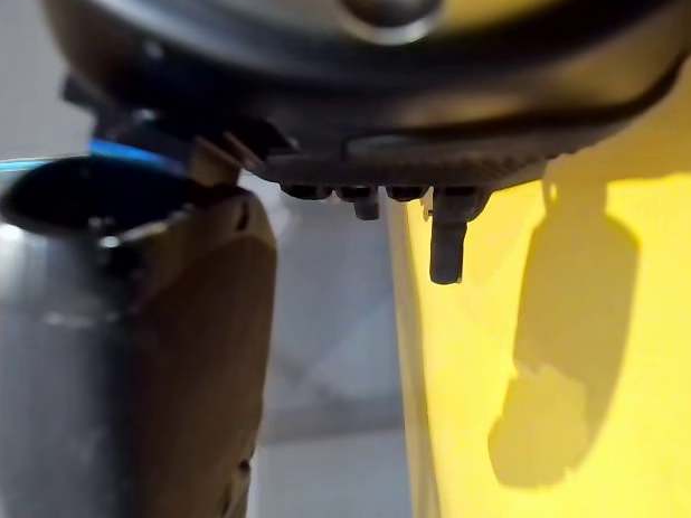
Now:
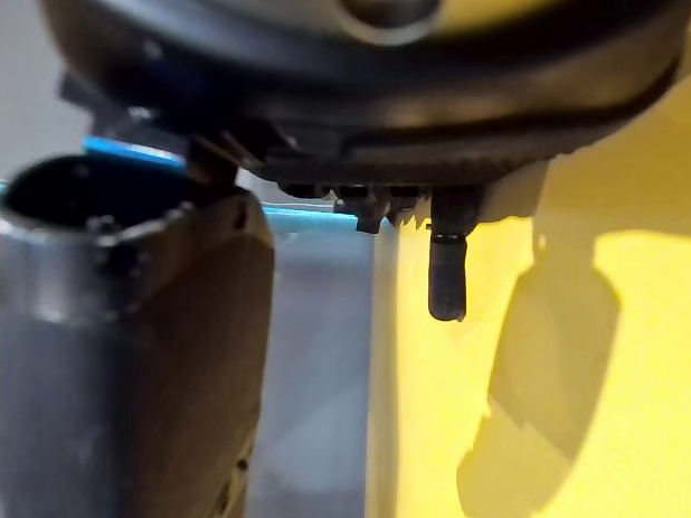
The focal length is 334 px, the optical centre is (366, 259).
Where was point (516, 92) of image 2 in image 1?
on the gripper
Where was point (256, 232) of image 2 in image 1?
on the gripper
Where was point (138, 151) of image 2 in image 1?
moved
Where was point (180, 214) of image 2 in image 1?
on the gripper
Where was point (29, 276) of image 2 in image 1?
on the gripper
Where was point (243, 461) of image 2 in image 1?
on the gripper
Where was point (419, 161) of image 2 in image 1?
on the gripper
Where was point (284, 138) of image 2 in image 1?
on the gripper
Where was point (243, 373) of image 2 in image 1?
on the gripper
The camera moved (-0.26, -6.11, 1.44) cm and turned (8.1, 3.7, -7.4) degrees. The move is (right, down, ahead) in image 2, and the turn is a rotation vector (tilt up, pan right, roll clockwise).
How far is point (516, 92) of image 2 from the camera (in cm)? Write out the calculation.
Match in image 1: it moves with the camera, so can't triangulate
Depth ≈ 4.9 cm
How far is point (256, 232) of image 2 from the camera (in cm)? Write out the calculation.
Match in image 1: it moves with the camera, so can't triangulate
Depth ≈ 6.3 cm
